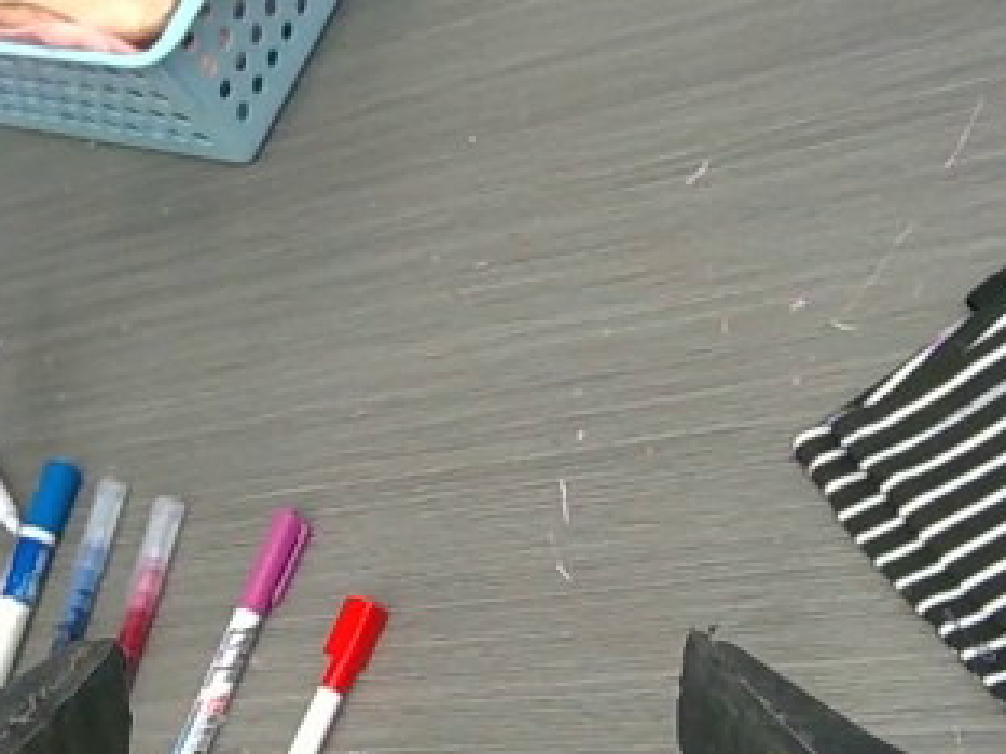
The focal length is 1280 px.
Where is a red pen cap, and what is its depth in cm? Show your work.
Pixel: (357, 622)
Edges: (328, 687), (371, 600)
Size in pixels = √((371 - 328)² + (687 - 600)²) = 97 px
True size ≈ 3.4 cm
Distance from the camera = focal length · true size / size in pixels = 1280 · 3.4 / 97 = 44.9 cm
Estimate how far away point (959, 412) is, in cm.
39.1
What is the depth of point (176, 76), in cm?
51.8
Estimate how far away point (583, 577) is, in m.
0.431
